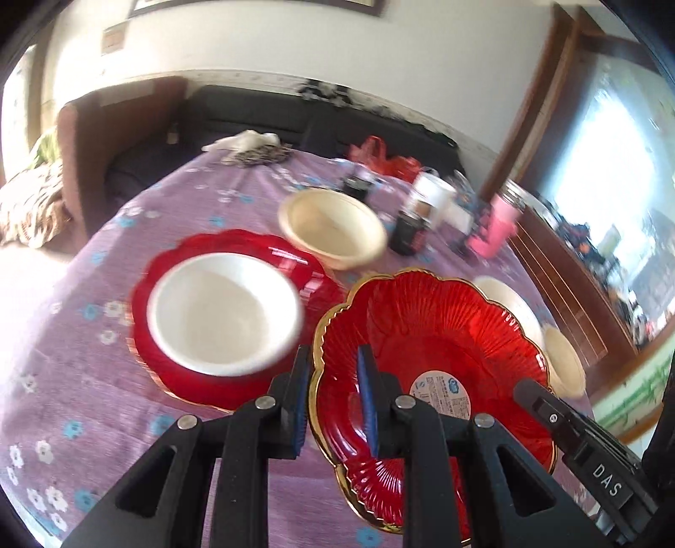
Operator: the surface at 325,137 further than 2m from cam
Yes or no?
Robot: no
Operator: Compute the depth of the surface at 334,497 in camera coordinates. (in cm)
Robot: I'd estimate 15.3cm.
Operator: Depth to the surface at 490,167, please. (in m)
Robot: The depth is 1.609m.
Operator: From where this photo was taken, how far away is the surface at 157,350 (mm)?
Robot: It's about 156mm away.
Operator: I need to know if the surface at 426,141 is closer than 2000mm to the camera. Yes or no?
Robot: yes
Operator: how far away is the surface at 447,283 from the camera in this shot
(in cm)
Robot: I'd say 17.0cm.
